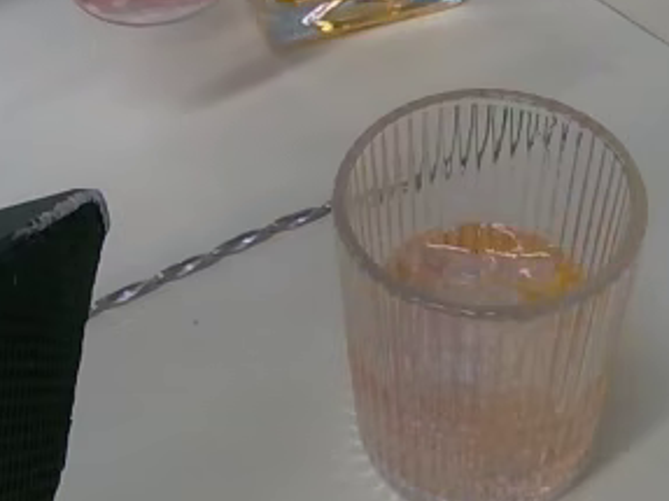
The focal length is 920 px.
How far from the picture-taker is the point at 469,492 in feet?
0.801

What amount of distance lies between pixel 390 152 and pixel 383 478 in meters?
0.094

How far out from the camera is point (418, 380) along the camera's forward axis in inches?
8.16

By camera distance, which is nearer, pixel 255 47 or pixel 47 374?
pixel 47 374

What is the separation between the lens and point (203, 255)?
311 mm

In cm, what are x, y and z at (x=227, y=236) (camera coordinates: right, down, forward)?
(-3.7, -0.5, 31.6)

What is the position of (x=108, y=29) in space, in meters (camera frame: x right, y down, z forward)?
(-0.101, -0.098, 0.397)

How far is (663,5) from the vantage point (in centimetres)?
38.7

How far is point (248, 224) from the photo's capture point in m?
0.319

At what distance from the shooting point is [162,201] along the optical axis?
1.079 feet

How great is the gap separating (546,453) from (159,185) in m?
0.174

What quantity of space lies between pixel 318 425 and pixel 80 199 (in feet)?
0.607

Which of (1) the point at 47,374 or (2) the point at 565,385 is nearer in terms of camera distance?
(1) the point at 47,374

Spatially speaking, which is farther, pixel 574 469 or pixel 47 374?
pixel 574 469

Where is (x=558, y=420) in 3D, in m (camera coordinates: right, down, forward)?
(0.052, 0.039, 0.217)

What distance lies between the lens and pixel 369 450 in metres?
0.258

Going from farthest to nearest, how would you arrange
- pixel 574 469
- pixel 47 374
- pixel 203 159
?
pixel 203 159
pixel 574 469
pixel 47 374

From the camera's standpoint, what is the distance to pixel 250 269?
0.307m

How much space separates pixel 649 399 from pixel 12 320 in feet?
0.750

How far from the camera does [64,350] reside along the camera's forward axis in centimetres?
9.0

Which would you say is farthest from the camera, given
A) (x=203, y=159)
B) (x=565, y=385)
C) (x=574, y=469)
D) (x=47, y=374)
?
(x=203, y=159)

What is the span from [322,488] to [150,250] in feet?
0.342

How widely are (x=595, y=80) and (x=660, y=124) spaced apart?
0.034 metres
